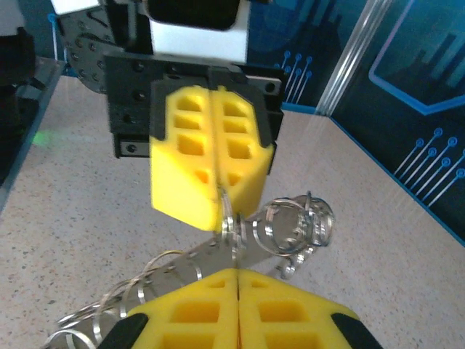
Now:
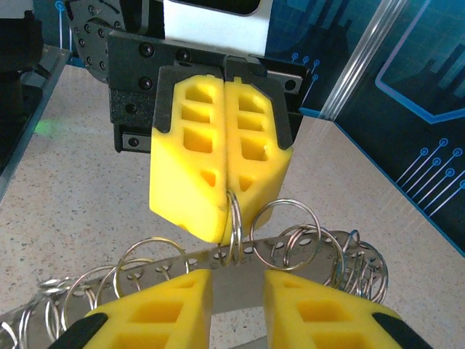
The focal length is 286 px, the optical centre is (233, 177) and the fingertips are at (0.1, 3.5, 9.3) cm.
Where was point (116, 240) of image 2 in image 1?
[114, 244]
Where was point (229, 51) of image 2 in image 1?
[213, 61]
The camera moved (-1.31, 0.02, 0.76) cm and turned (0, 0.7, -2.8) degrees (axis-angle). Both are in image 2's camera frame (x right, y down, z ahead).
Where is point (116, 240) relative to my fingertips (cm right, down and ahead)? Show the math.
Match in image 1: (114, 244)
Lens distortion: small
Without the rotation = (114, 244) rotated by (0, -0.7, 2.8) degrees = (107, 238)
Disparity in x = 107 - 116 = -9 px, too small to triangulate
Depth by eye: about 30.4 cm
Right of the camera: about -12.6 cm
Down from the camera: about 6.7 cm
From the fingertips = (right, down, depth) - fingertips = (-12.6, 6.7, 30.4) - (0.1, 3.5, 9.3) = (-12.7, 3.2, 21.1) cm
Between the fingers? no
